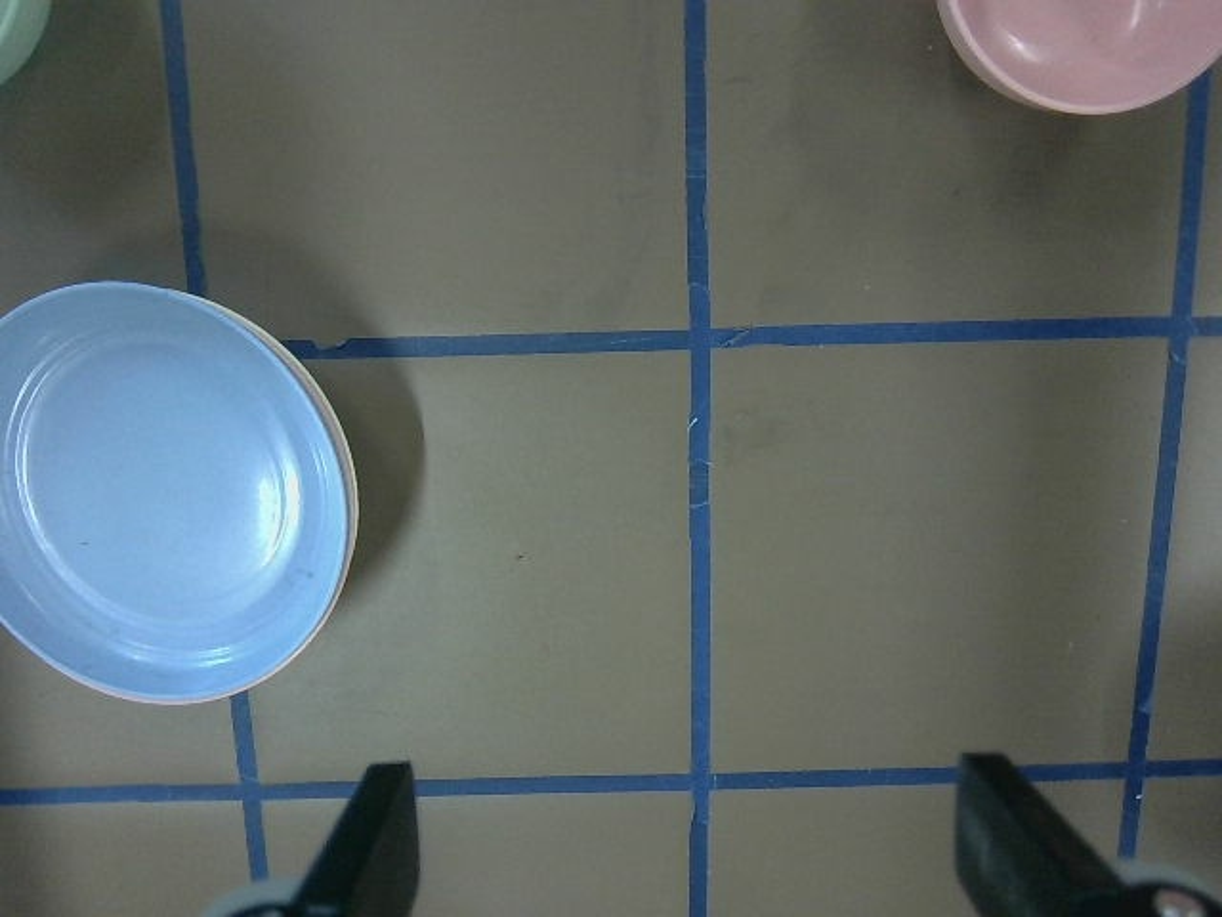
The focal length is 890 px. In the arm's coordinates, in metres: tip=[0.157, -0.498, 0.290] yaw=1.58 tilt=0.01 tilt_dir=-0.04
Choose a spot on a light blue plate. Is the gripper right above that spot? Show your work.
Light blue plate: at (180, 488)
Going straight down, the gripper lands at: (640, 500)
Offset right in the picture ≈ -0.230 m
Offset up in the picture ≈ 0.014 m
Picture right, in the arm's axes = (cos(yaw), sin(yaw)) = (cos(1.58), sin(1.58)) = (-0.009, 1.000)
Picture up, in the arm's axes = (-sin(yaw), cos(yaw)) = (-1.000, -0.009)
Move = offset right · picture right + offset up · picture up = -0.230 · (-0.009, 1.000) + 0.014 · (-1.000, -0.009) = (-0.012, -0.230) m
Target = tip + move = (0.157, -0.498) + (-0.012, -0.230) = (0.145, -0.728) m
Distance to move = √((-0.012)² + (-0.230)²) = 0.230 m
Lined up (within 0.02 m)? 0.230 ≥ 0.02, so no
